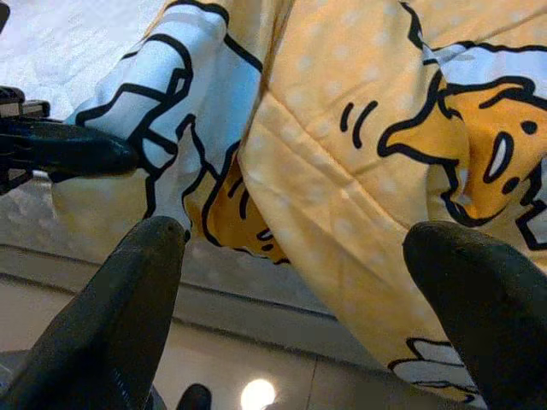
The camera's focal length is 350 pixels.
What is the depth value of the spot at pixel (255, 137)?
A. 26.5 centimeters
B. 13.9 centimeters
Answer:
A.
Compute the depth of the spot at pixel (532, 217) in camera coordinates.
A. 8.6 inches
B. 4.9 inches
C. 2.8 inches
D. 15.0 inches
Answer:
A.
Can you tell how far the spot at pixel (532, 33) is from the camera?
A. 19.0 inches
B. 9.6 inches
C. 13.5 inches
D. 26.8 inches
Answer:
B.
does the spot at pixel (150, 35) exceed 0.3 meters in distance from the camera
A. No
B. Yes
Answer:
A.
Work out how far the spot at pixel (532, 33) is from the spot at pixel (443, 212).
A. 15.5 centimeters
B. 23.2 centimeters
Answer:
A.
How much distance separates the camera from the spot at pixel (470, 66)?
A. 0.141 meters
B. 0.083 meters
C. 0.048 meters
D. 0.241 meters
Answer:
D.
